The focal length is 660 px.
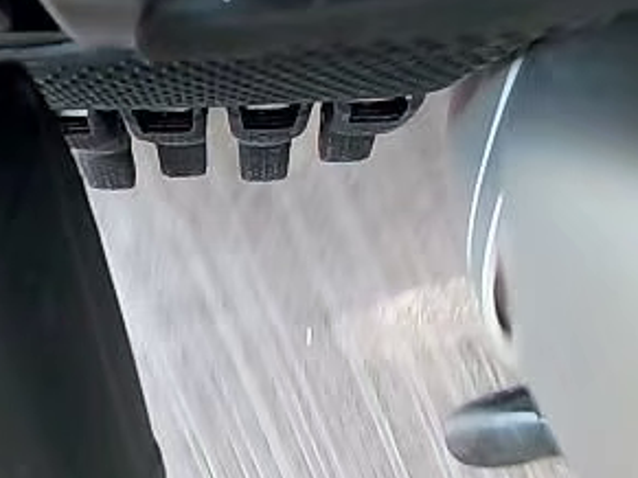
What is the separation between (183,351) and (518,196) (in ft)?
1.919

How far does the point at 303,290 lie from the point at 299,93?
58.2 cm

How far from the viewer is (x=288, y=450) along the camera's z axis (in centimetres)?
68.9

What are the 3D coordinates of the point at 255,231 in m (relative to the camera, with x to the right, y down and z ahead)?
(-0.064, -0.008, 0.667)

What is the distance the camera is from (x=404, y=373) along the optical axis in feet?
2.188

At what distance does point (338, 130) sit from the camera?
0.121 metres

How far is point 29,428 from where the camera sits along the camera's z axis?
4.8 centimetres

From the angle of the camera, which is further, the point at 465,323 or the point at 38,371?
the point at 465,323

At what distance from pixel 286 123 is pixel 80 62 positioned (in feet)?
0.147

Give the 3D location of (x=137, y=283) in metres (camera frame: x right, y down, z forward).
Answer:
(-0.193, 0.046, 0.688)

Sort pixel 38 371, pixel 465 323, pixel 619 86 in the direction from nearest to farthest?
pixel 38 371, pixel 619 86, pixel 465 323

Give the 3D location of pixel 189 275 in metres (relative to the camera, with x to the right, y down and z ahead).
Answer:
(-0.134, 0.036, 0.680)

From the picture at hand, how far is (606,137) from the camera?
99mm

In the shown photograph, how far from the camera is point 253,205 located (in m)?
0.665

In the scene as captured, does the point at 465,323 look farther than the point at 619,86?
Yes

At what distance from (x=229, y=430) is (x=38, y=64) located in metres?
0.669

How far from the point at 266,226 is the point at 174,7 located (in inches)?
24.05

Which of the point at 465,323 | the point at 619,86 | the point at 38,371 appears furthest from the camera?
the point at 465,323

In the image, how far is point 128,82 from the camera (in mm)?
81

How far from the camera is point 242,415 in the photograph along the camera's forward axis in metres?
0.691

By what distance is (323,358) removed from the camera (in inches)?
26.54
